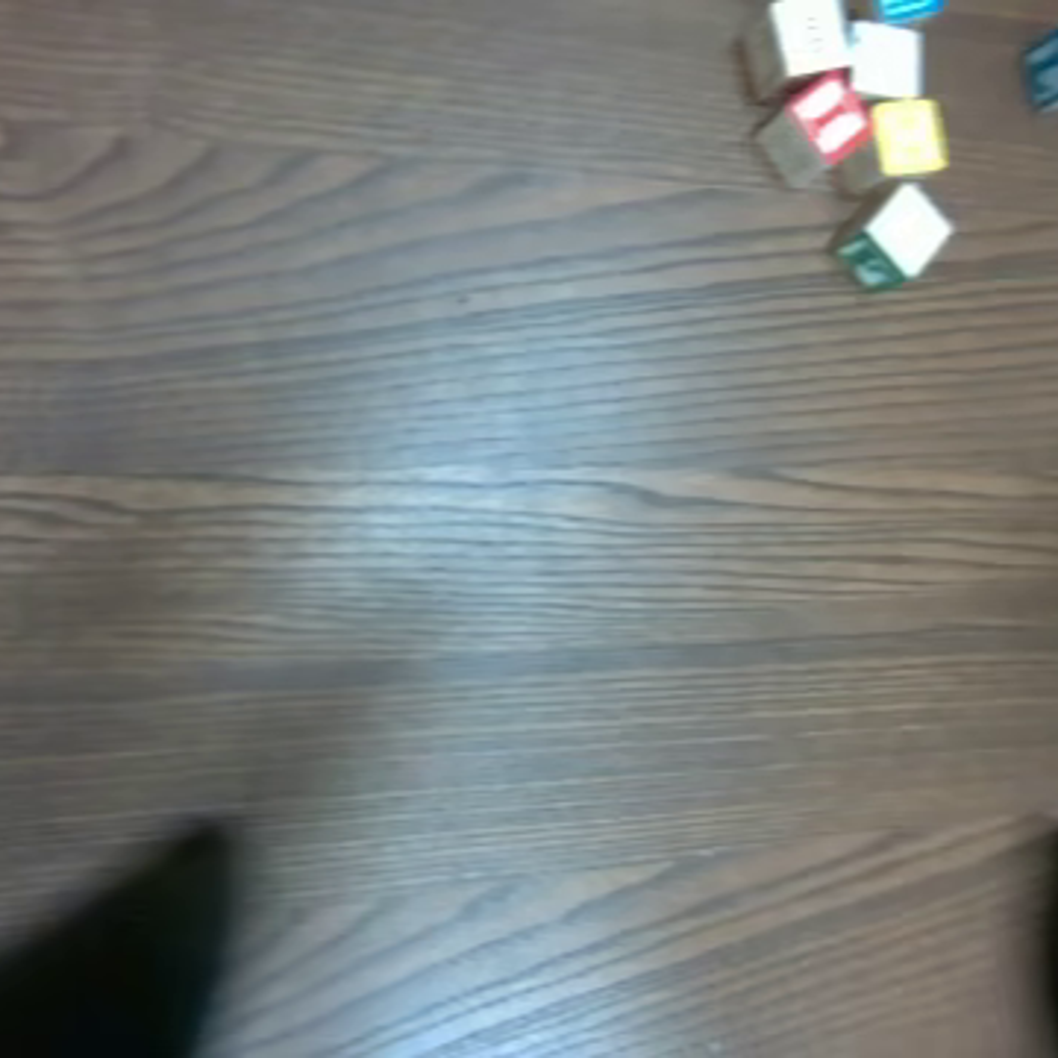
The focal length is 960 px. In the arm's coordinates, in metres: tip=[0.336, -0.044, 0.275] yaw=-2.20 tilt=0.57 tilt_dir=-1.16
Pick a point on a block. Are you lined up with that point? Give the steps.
Block: at (897, 233)
Going straight down, the gripper lands at: (389, 639)
Error right in the picture ~ 0.199 m
Error up in the picture ~ 0.168 m
Picture right, in the arm's axes = (cos(yaw), sin(yaw)) = (cos(-2.20), sin(-2.20)) = (-0.589, -0.808)
Picture up, in the arm's axes = (-sin(yaw), cos(yaw)) = (0.808, -0.589)
Move = error right * picture right + error up * picture up = 0.199 * (-0.589, -0.808) + 0.168 * (0.808, -0.589) = (0.019, -0.260) m
Goal = tip + move = (0.336, -0.044) + (0.019, -0.260) = (0.355, -0.304) m
Distance to move = sqrt(0.019**2 + (-0.260)**2) = 0.261 m
Lined up (within 0.02 m)? 0.261 >= 0.02, so no
